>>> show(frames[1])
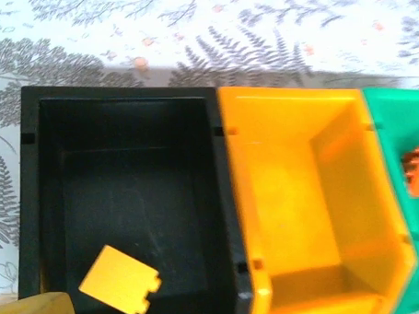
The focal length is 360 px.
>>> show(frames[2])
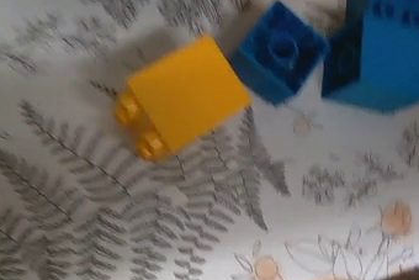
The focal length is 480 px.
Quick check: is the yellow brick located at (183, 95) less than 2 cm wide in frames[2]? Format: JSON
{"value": false}
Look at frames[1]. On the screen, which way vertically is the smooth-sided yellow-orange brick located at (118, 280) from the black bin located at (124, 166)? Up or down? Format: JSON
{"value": "down"}
